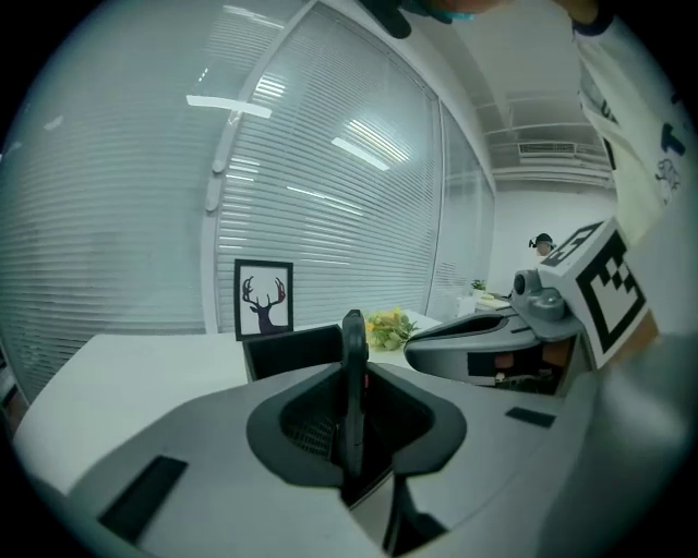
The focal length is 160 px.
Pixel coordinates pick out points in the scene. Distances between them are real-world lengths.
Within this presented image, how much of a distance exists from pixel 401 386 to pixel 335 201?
0.566 meters

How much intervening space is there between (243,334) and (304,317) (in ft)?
0.682

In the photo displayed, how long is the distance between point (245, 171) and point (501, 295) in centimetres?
297.9

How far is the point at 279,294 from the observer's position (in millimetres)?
428

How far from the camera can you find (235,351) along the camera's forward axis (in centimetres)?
31.9

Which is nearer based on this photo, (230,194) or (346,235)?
(230,194)

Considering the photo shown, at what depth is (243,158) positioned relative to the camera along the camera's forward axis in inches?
13.11

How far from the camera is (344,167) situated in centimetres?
51.7

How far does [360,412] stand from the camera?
87mm

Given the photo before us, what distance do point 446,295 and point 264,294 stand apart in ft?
4.354

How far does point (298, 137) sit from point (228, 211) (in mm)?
310

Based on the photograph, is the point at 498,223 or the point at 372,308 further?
the point at 498,223

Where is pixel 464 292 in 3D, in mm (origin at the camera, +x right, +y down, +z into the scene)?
(1186, 129, 1530)

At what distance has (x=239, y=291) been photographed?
1.213 feet

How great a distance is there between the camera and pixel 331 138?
461 mm

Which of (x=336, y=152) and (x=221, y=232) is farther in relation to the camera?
(x=336, y=152)

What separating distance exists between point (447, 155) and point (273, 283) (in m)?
1.400

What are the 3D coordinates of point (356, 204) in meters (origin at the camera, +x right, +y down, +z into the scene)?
(0.018, -0.284, 0.579)

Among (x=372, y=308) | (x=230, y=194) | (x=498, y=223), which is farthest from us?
(x=498, y=223)

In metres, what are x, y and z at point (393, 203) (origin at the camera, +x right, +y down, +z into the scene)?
(0.190, -0.351, 0.693)

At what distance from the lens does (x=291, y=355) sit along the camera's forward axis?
0.199m

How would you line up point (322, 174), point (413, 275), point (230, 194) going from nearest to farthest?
1. point (230, 194)
2. point (322, 174)
3. point (413, 275)

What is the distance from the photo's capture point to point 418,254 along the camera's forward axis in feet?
2.903
